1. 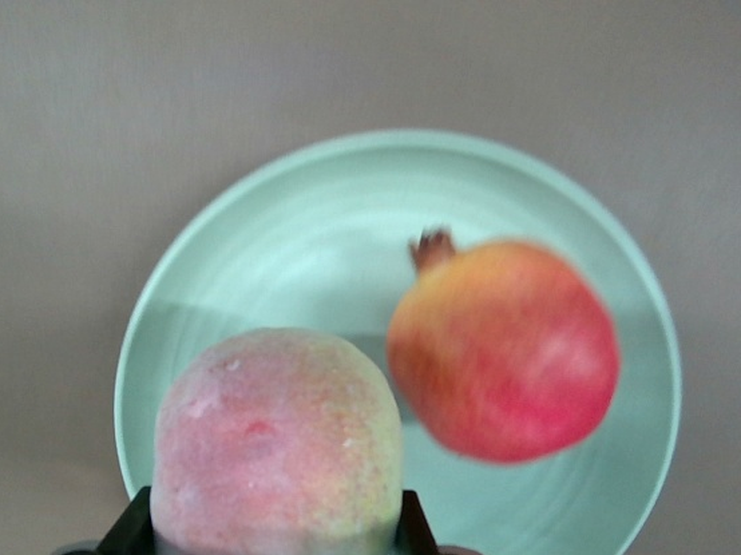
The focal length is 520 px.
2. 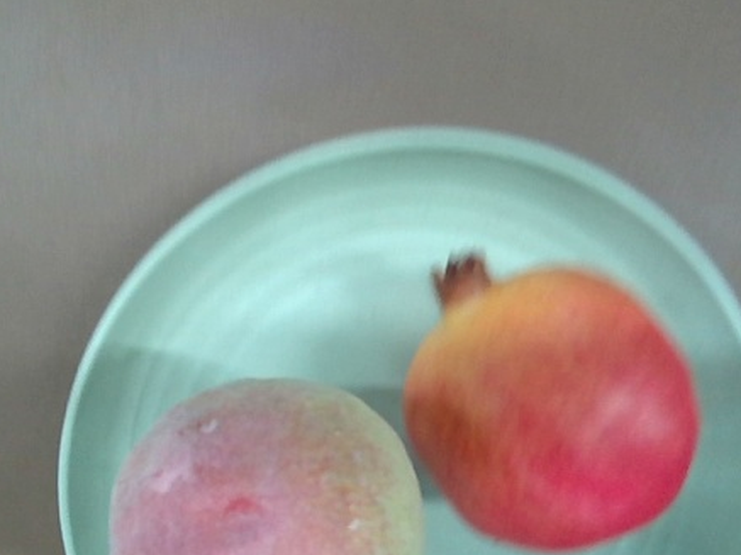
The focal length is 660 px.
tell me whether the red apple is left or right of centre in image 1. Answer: right
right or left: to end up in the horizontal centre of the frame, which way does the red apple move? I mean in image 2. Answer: left
